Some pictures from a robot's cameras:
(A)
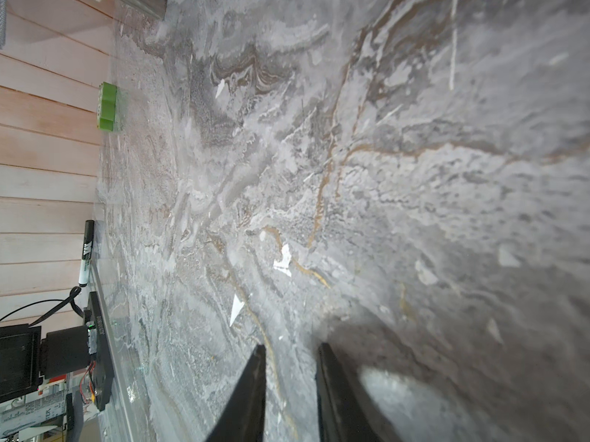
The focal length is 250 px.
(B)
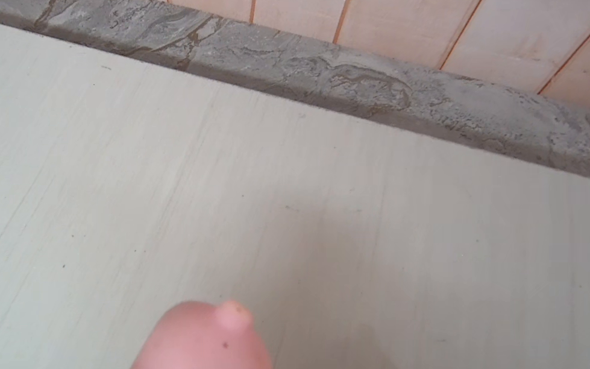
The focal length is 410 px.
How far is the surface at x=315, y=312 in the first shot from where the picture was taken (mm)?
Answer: 103mm.
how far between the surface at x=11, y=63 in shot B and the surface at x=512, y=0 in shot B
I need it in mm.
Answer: 311mm.
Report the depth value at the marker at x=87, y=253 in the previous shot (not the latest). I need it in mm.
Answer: 532mm.
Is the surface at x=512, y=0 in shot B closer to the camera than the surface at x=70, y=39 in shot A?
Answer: Yep.
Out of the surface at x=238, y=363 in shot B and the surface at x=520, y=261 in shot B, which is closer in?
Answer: The surface at x=238, y=363 in shot B.
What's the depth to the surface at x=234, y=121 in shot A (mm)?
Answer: 151mm.
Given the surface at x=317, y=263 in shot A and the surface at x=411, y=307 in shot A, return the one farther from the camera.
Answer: The surface at x=317, y=263 in shot A.
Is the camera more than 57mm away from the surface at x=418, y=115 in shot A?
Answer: Yep.
